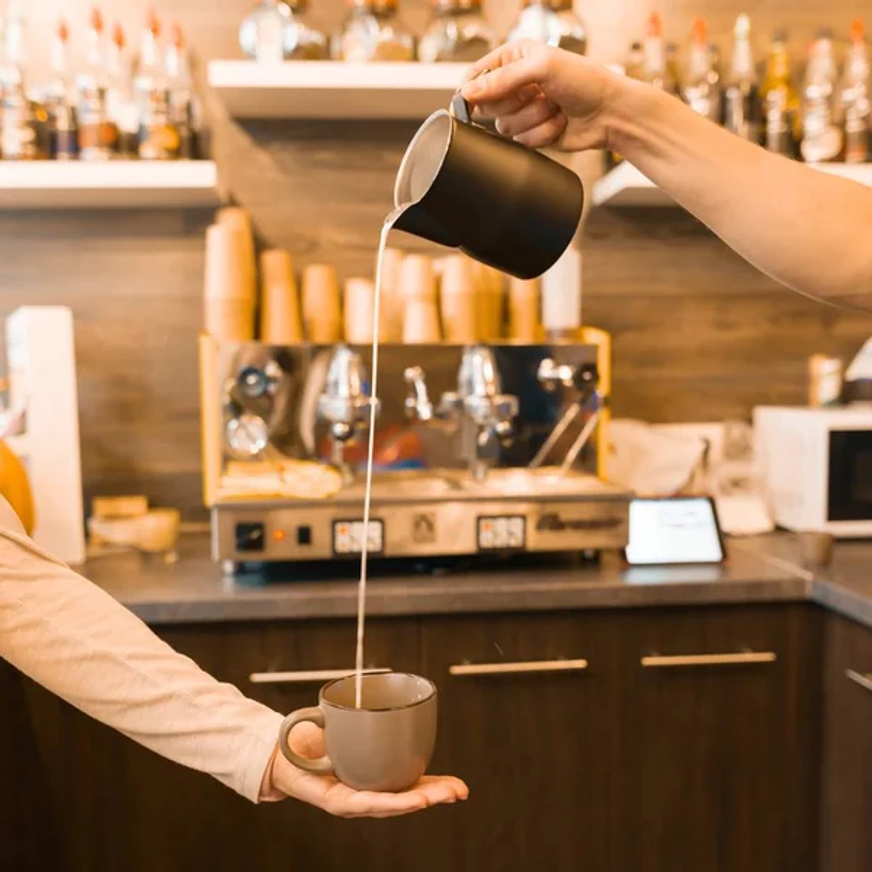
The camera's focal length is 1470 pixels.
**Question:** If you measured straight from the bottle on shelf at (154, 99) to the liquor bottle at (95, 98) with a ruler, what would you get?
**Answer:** 11 cm.

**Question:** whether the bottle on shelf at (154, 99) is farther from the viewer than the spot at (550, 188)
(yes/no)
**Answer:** Yes.

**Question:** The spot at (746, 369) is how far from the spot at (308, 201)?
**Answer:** 103 cm.

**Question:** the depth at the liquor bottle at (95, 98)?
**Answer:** 280 cm.

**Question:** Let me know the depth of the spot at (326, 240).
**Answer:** 313 cm.

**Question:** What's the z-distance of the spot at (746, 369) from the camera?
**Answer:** 327 cm.

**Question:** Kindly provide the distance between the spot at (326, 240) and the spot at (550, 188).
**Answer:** 136 cm.

